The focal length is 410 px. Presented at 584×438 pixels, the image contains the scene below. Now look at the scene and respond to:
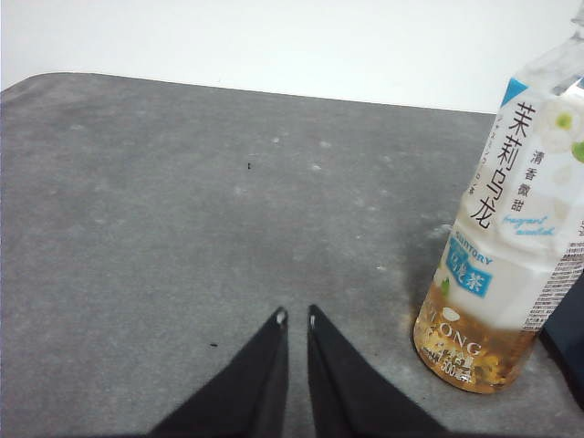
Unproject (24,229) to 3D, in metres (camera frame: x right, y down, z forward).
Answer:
(-0.216, 0.007, 0.327)

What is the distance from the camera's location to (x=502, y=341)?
0.737 feet

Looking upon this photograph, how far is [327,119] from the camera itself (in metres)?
0.62

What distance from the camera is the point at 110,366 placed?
0.771 feet

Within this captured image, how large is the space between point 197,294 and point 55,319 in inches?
3.41

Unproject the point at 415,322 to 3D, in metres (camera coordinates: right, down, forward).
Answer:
(0.078, 0.069, 0.278)

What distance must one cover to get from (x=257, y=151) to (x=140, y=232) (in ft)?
0.65

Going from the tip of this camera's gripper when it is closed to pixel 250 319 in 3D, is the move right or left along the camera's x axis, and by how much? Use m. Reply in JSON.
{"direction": "left", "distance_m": 0.033}

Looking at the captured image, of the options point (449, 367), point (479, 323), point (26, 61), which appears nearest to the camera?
point (479, 323)

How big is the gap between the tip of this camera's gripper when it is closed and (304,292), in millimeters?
181

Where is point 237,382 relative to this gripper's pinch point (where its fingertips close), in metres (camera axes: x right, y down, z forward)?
(-0.013, 0.002, -0.042)

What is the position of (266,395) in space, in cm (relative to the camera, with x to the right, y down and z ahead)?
(-0.6, 3.5, 8.3)

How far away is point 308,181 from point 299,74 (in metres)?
0.30

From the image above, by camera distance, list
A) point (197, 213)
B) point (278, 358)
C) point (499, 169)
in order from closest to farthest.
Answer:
point (278, 358), point (499, 169), point (197, 213)

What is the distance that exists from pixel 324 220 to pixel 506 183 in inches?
8.18

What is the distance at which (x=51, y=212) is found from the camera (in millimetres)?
349

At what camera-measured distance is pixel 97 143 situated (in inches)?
18.23

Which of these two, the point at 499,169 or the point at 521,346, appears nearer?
the point at 499,169

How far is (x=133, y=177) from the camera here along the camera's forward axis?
1.352ft

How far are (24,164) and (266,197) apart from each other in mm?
240

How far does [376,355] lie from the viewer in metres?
0.26

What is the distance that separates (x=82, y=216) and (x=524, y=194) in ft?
1.07

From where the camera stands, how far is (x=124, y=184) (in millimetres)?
399

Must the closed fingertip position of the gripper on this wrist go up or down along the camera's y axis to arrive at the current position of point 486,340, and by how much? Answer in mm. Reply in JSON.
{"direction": "down", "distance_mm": 36}

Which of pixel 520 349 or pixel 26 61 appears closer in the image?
pixel 520 349

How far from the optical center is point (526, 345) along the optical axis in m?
0.23

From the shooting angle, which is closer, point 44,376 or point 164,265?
point 44,376
